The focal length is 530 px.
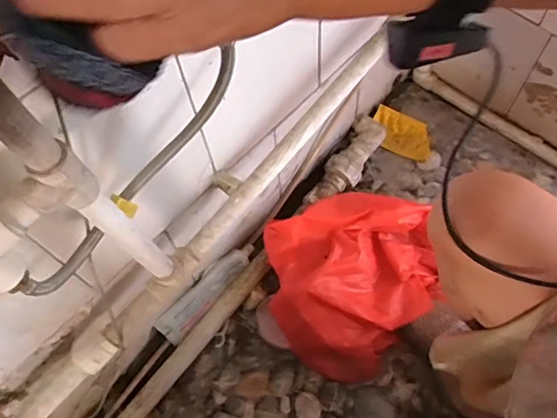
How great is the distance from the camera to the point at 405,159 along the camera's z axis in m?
0.996

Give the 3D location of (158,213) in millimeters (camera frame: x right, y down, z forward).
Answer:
(-145, 6, 661)

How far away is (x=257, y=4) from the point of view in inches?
12.08

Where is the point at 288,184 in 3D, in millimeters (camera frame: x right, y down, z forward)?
(18, -42, 917)

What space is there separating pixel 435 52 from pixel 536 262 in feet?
0.702

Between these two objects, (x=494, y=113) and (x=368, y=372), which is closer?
(x=368, y=372)

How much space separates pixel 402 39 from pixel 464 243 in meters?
0.205

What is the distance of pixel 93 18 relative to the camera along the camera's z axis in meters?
0.270

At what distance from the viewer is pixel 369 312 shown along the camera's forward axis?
818 mm

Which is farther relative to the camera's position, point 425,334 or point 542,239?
point 425,334

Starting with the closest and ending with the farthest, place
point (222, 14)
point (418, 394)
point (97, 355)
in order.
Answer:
1. point (222, 14)
2. point (97, 355)
3. point (418, 394)

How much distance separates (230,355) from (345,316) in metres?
0.194

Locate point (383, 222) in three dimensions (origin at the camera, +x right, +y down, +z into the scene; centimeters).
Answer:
(16.7, 2.1, 83.7)

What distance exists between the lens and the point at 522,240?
458 millimetres

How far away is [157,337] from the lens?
33.99 inches

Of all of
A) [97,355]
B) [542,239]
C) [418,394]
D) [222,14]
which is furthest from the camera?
[418,394]

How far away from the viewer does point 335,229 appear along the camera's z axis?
84.7cm

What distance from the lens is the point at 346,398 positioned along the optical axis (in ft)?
2.739

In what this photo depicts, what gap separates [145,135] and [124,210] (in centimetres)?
8.3

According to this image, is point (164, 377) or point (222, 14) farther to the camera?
point (164, 377)

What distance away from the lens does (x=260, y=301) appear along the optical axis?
877 millimetres

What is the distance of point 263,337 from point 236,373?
0.227 feet

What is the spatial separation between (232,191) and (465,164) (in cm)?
51.3
